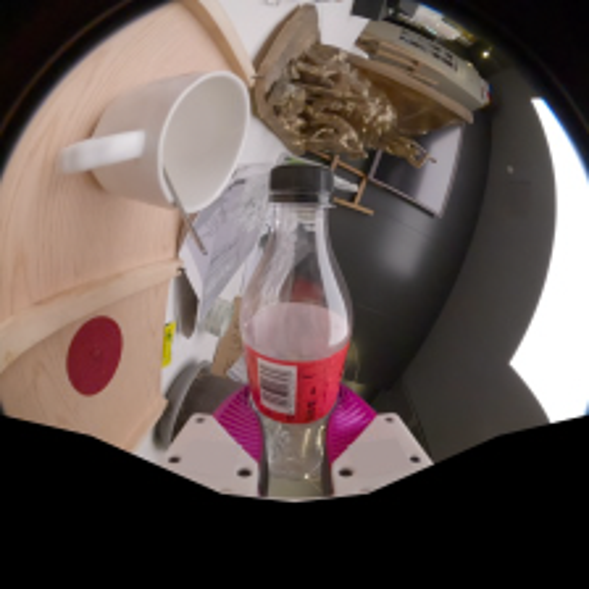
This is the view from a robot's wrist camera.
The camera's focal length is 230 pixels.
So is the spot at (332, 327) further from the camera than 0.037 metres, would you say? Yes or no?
Yes

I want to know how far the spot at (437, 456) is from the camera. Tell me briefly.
About 1.43 metres.

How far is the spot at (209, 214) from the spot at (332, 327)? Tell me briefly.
Estimated: 0.29 metres.

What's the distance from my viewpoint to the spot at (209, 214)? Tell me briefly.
Roughly 0.31 metres.

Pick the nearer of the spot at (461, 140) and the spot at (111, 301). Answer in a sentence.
The spot at (111, 301) is the nearer one.

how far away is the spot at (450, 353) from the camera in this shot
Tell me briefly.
1.96 metres from the camera.

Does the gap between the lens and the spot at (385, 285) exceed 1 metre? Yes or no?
Yes

